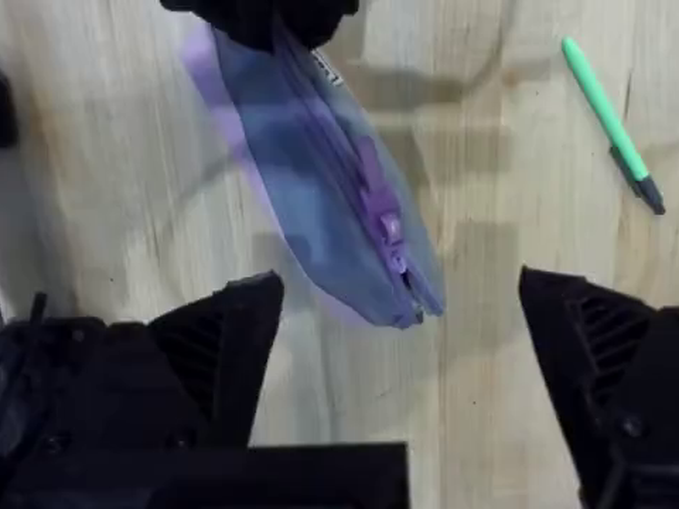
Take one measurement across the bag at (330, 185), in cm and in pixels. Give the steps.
Physical span ≈ 17.4 cm
Edges: (247, 48), (414, 324)
Span in the image = √((414 - 247)² + (324 - 48)²) = 323 px
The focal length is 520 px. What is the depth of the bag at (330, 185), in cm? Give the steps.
Distance from the camera = focal length × physical span / span in the image = 520 × 17.4 / 323 = 28.0 cm
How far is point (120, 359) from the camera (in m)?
0.128
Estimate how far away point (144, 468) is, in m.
0.098
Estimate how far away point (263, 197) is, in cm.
35.9
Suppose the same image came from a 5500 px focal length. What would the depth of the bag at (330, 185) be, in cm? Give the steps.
Distance from the camera = focal length × physical span / span in the image = 5500 × 17.4 / 323 = 296.3 cm
